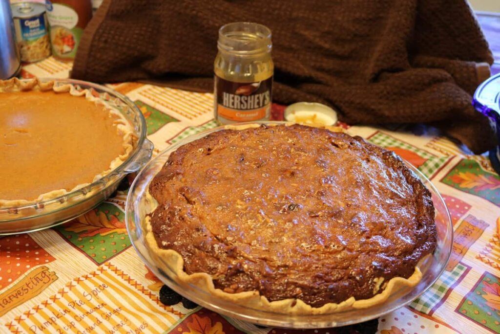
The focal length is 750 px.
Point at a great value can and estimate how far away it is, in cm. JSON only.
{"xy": [31, 31], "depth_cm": 125.7}
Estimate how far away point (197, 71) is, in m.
1.237
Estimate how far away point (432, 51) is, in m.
1.183
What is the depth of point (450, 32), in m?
1.156
